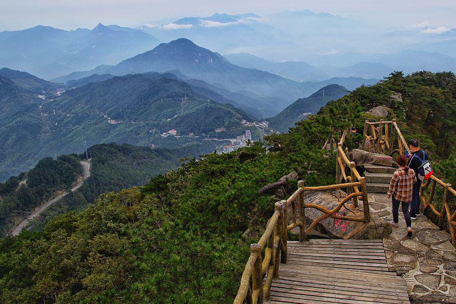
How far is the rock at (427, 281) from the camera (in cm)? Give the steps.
Opposite edges: (415, 278), (440, 281)
Real span ≈ 39.5 cm
Span in the image = √((440 − 415)² + (281 − 278)²) = 25 px
Focal length ≈ 340 px
Depth = focal length × real span ÷ span in the image = 340 × 39.5 ÷ 25 = 537.2 cm
